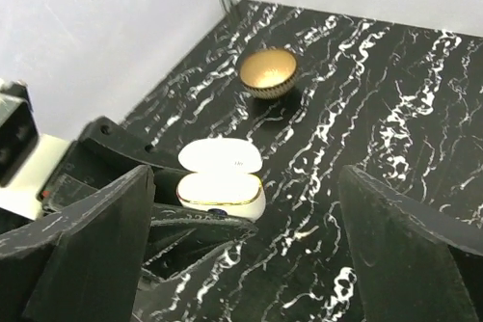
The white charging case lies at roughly 8.9 inches from the camera.
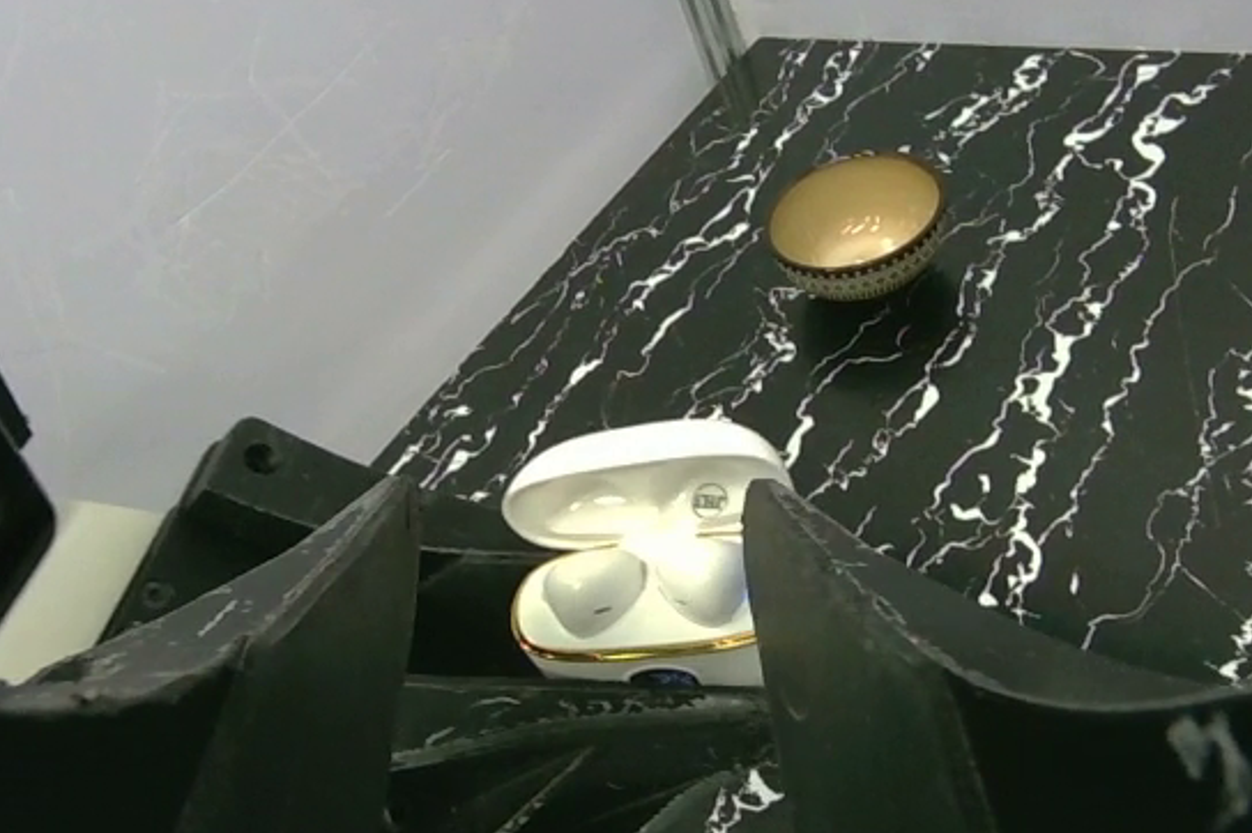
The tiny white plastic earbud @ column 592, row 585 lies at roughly 6.1 inches from the camera.
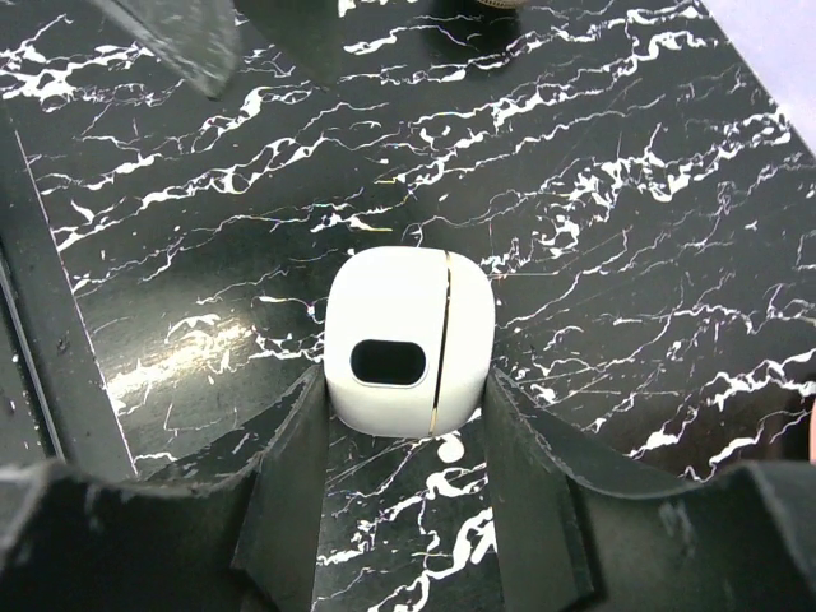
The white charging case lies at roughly 4.8 inches from the camera.
